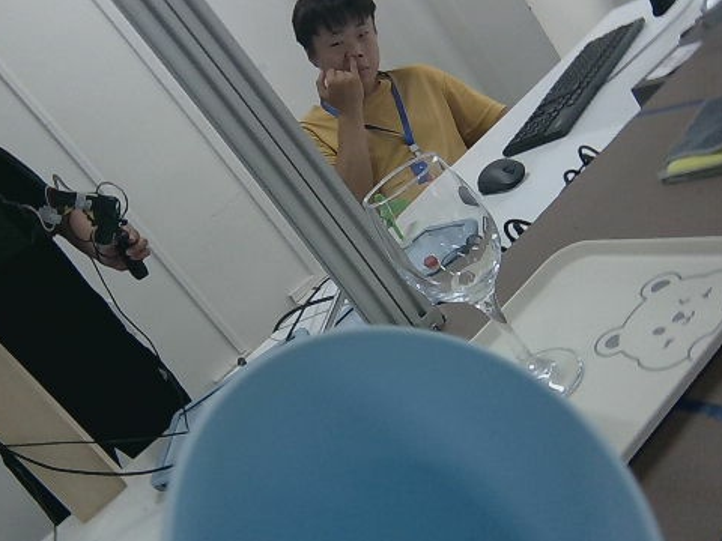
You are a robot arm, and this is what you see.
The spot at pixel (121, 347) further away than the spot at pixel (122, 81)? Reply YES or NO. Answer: NO
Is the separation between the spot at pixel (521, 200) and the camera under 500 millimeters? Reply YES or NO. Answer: NO
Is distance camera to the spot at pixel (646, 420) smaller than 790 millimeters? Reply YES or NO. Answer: YES
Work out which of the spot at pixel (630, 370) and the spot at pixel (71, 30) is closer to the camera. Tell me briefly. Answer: Should be the spot at pixel (630, 370).
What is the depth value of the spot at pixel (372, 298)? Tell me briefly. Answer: Maybe 682 millimeters.
